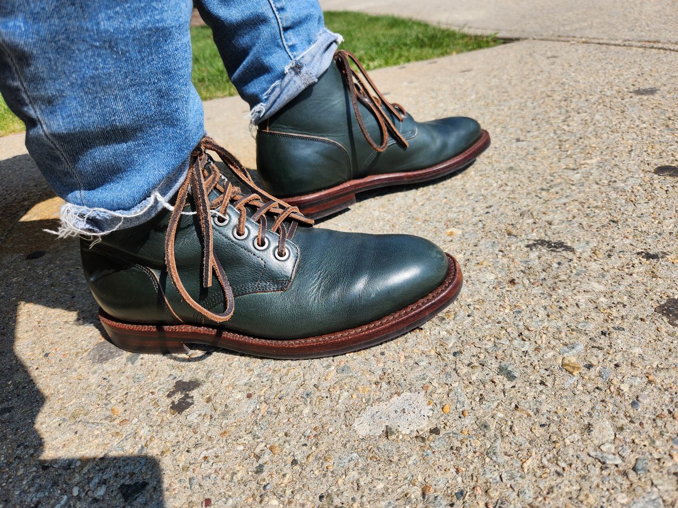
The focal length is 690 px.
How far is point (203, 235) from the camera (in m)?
0.534
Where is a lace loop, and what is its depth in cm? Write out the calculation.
Position in the image: (219, 205)
Edge pixels: (205, 316), (234, 156)
Apparent span = √((234 − 205)² + (316 − 156)²) = 163 px
Physical span ≈ 12.7 cm
Distance = focal length × physical span ÷ apparent span = 690 × 12.7 ÷ 163 = 53.8 cm
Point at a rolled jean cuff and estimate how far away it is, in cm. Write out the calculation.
Position in the image: (121, 217)
Edge pixels: (57, 233), (184, 178)
Apparent span = √((184 − 57)² + (233 − 178)²) = 138 px
Physical span ≈ 10.0 cm
Distance = focal length × physical span ÷ apparent span = 690 × 10.0 ÷ 138 = 50.0 cm
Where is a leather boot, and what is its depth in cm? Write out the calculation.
Position in the image: (260, 275)
Edge pixels: (83, 262), (457, 289)
Apparent span = √((457 − 83)² + (289 − 262)²) = 375 px
Physical span ≈ 29.7 cm
Distance = focal length × physical span ÷ apparent span = 690 × 29.7 ÷ 375 = 54.6 cm
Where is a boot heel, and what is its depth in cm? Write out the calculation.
Position in the image: (142, 338)
Edge pixels: (104, 328), (189, 351)
Apparent span = √((189 − 104)² + (351 − 328)²) = 88 px
Physical span ≈ 7.3 cm
Distance = focal length × physical span ÷ apparent span = 690 × 7.3 ÷ 88 = 57.2 cm
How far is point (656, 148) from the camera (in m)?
0.749
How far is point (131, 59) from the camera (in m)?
0.458
